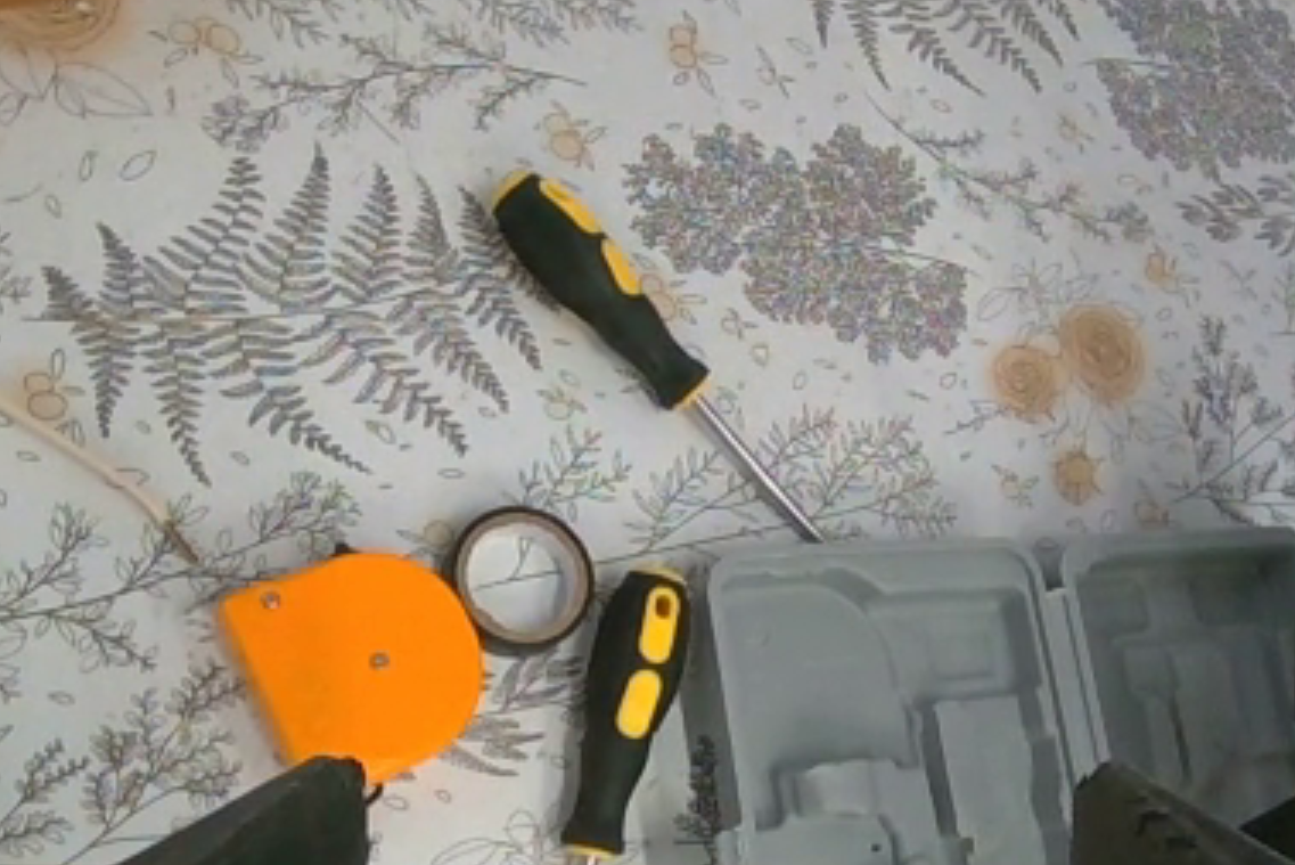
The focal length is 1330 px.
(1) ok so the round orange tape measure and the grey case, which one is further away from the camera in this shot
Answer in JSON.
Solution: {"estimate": "grey case"}
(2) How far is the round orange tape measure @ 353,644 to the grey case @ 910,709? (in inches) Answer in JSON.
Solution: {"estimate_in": 6.8}
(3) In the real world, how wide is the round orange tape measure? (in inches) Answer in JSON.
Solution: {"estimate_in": 2.2}
